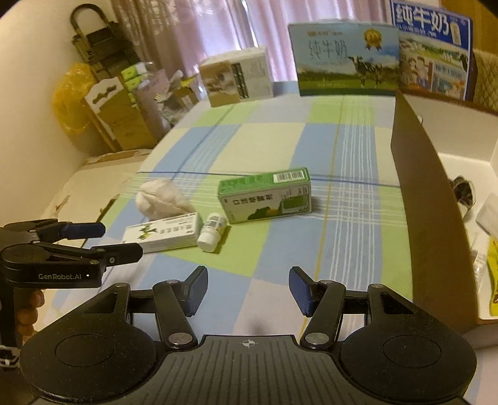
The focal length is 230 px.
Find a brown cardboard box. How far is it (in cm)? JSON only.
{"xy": [432, 218], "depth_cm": 16.7}
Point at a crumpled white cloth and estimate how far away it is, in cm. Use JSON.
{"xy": [160, 199], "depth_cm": 30.1}
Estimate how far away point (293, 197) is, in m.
0.283
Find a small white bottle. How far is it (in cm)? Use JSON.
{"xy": [212, 231], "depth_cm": 28.8}
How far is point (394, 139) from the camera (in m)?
0.312
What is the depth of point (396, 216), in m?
0.263
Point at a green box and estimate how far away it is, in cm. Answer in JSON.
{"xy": [266, 194], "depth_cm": 28.1}
